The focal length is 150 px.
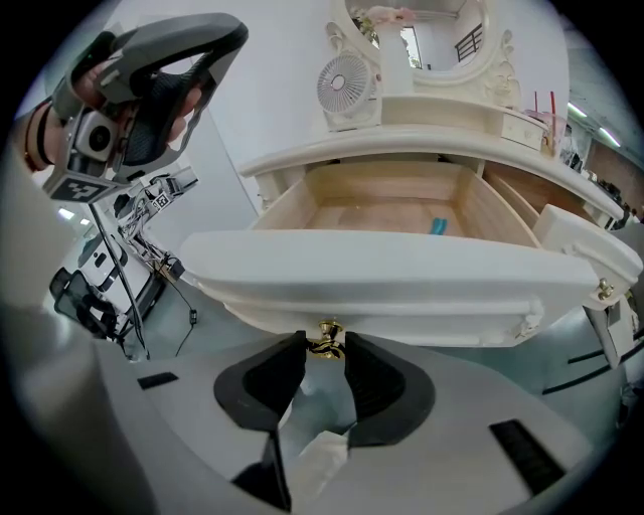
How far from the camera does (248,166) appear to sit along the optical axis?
0.898ft

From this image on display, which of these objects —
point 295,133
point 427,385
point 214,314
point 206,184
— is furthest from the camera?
point 214,314

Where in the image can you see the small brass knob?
[325, 337]

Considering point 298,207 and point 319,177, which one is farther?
point 319,177

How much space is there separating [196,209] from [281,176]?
687 millimetres

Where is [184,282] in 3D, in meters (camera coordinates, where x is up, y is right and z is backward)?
(-0.233, -1.389, -1.190)

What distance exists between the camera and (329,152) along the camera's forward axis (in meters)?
0.204

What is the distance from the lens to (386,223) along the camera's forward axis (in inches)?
9.93

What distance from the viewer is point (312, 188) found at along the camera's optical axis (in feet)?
0.970

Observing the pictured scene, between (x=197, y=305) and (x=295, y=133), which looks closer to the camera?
(x=295, y=133)

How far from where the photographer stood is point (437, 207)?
9.86 inches

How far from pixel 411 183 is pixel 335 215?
0.556 ft

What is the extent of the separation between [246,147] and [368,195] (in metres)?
0.776

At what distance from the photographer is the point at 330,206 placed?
323mm

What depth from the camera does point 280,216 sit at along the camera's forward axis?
219mm

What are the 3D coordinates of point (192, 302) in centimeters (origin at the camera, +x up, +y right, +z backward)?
(-36.9, -111.3, -102.4)

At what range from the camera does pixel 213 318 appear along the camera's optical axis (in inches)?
35.53

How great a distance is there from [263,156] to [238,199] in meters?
0.801
